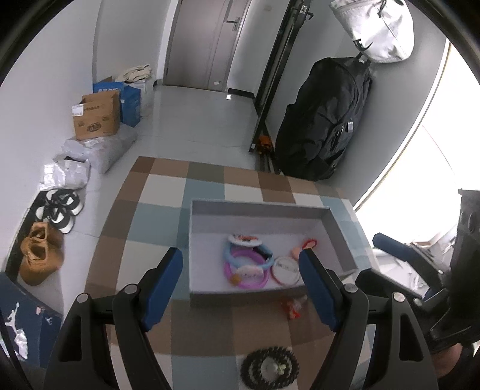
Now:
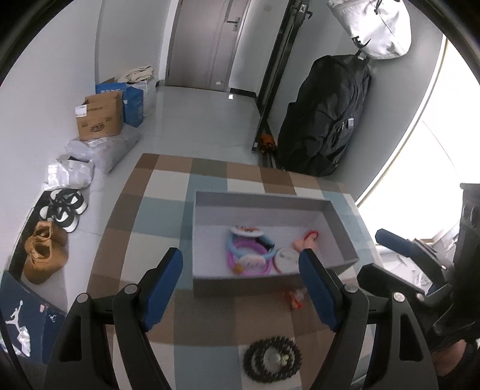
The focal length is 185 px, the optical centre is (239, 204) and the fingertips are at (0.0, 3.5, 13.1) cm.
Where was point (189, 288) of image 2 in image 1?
[186, 298]
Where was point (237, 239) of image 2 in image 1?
[234, 248]
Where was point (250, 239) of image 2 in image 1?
[248, 248]
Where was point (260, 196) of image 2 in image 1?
[259, 205]
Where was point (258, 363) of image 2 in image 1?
[255, 372]
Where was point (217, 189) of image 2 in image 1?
[214, 198]
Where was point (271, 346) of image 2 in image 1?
[268, 356]
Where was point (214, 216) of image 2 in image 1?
[210, 224]
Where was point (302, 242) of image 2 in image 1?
[300, 250]
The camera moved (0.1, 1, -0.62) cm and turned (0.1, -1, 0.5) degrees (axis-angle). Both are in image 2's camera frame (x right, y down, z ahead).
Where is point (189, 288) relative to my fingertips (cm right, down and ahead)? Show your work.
Match in image 1: (186, 298)
Lens distortion: too large to triangulate
Depth by eye ≈ 17.7 cm
Right of the camera ≈ -5.3 cm
Down from the camera ≈ 8.8 cm
From the fingertips = (right, down, depth) − fingertips = (-5.3, 8.8, 17.7) − (0.0, 3.5, 13.1) = (-5.3, 5.3, 4.6) cm
Between the fingers? no
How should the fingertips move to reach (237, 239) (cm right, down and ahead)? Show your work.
Match in image 1: (234, 248)
Lens distortion: small
Without the rotation = (234, 248) rotated by (-0.1, 1, -0.5) degrees = (238, 248)
Disparity in y = 248 − 239 = 9 px, too small to triangulate
Depth by eye ≈ 22.3 cm
Right of the camera = (x − centre x) × depth ÷ focal length = (237 − 239) × 22.3 ÷ 185 = -0.2 cm
Down from the camera = (y − centre y) × depth ÷ focal length = (239 − 204) × 22.3 ÷ 185 = 4.2 cm
From the fingertips = (right, down, depth) − fingertips = (-0.2, 4.2, 22.3) − (0.0, 3.5, 13.1) = (-0.2, 0.7, 9.2) cm
Between the fingers? no
